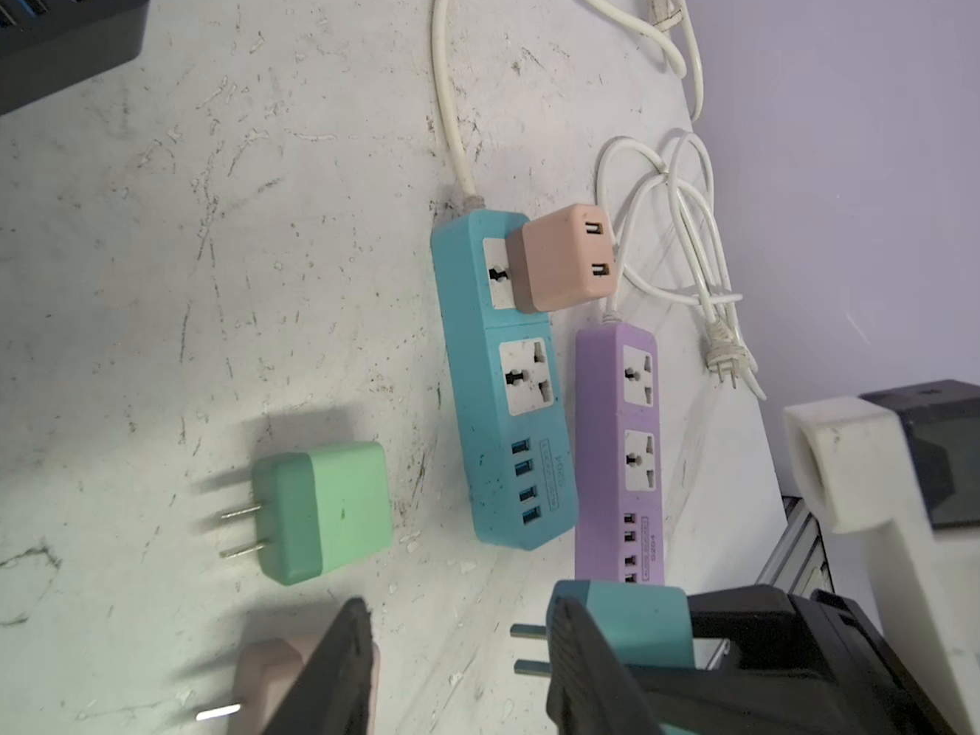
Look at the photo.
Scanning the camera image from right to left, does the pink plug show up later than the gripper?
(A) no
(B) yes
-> A
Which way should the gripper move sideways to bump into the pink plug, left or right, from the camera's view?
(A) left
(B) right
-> B
